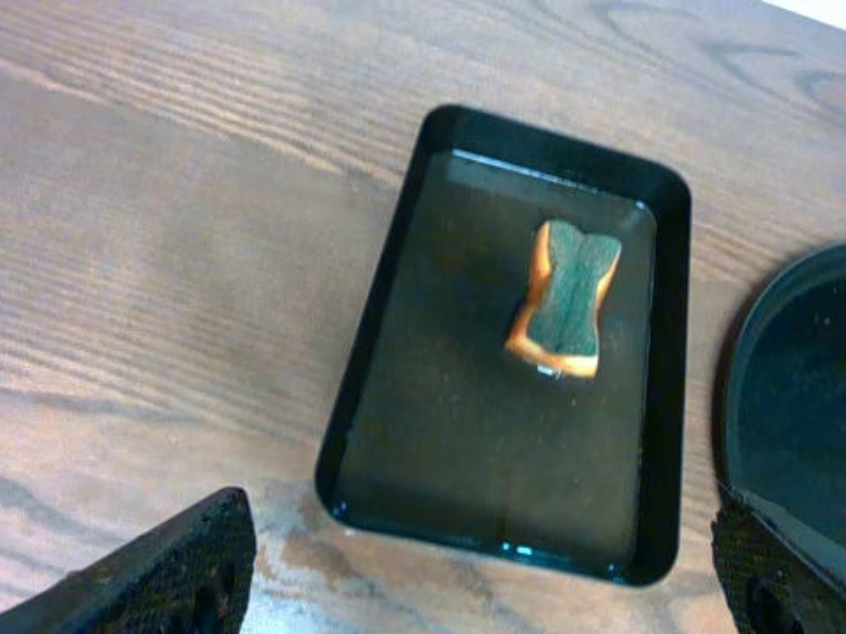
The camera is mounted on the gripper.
the tray seen at x=494, y=458 forward distance from tips along the approach axis (centimeters) ... 18.8
the sponge left-right offset from the fingertips (centimeters) ... right: 3.9
the sponge forward distance from tips along the approach axis (centimeters) ... 22.4
